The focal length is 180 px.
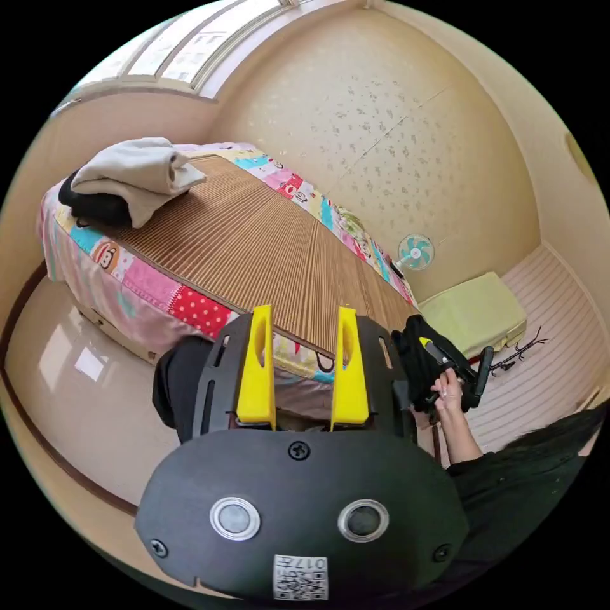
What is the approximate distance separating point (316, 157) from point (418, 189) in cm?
104.9

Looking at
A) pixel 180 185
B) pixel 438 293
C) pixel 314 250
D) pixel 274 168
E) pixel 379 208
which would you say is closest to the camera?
pixel 180 185

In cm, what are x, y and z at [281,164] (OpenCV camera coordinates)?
(-25.1, -134.9, 131.0)

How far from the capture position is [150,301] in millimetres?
256

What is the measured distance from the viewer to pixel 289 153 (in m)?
1.260

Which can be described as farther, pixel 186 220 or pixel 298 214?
pixel 298 214

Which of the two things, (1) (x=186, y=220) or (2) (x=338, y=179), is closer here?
(1) (x=186, y=220)

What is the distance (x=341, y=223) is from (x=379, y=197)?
621 mm

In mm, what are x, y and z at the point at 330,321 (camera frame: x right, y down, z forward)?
(69, 30, 557)

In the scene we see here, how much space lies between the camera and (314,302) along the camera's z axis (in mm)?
557

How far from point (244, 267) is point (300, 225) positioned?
48.6 cm

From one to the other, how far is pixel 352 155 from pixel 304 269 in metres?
1.471

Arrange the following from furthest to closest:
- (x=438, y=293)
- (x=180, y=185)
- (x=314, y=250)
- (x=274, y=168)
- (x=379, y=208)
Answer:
(x=438, y=293), (x=379, y=208), (x=274, y=168), (x=314, y=250), (x=180, y=185)

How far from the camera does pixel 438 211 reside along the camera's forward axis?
1455mm

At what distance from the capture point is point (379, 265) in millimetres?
1402

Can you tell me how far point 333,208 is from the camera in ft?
4.863

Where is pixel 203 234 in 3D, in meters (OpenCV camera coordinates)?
(-0.272, -0.202, 0.394)

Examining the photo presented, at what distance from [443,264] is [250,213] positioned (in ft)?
7.831

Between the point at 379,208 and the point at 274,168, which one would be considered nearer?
the point at 274,168

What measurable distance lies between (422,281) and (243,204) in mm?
2368

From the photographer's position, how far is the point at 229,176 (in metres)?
0.644

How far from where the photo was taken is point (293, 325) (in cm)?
44.4

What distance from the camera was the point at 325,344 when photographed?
48.0 centimetres
